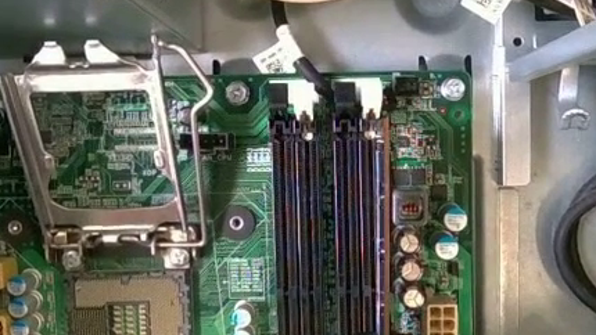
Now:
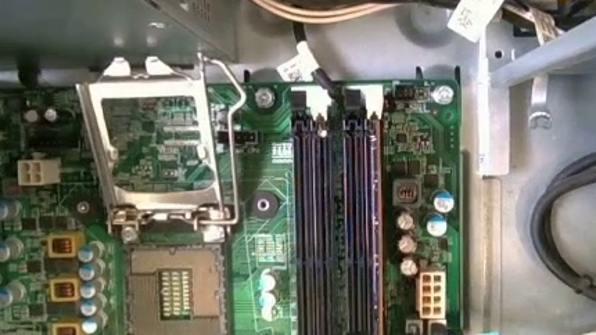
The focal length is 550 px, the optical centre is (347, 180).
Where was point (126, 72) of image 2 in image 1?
[60, 60]
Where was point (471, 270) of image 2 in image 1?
[485, 299]
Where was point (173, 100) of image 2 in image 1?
[126, 96]
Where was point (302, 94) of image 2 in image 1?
[283, 89]
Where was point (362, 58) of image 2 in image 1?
[355, 46]
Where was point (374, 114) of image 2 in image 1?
[372, 112]
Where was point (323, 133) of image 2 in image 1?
[309, 136]
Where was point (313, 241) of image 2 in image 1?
[298, 266]
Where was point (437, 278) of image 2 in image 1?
[448, 311]
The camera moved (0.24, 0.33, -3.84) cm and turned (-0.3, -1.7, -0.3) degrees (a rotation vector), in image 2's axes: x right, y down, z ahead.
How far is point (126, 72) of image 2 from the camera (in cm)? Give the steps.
In image 1: (60, 60)
Lens distortion: small
Corrected for the turn = (60, 60) rotated by (0.3, 1.7, 0.3) degrees = (81, 57)
Shift in x = 81 - 126 = -45 px
Pixels from centre = 81 - 347 = -266 px
Depth = (focal length * move right - pixels from centre * move ahead) / shift = (550 * 0.24 - (-266) * (-3.84)) / (-45) = (132 - 1021.44) / (-45) = -889.44 / (-45) = 19.8 cm
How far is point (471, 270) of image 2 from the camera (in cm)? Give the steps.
In image 1: (485, 299)
Lens distortion: small
Corrected for the turn = (485, 299) rotated by (0.3, 1.7, 0.3) degrees = (502, 298)
Shift in x = 502 - 471 = 31 px
Pixels from centre = 502 - 347 = 155 px
Depth = (focal length * move right - pixels from centre * move ahead) / shift = (550 * 0.24 - 155 * (-3.84)) / 31 = (132 - (-595.2)) / 31 = 727.2 / 31 = 23.5 cm
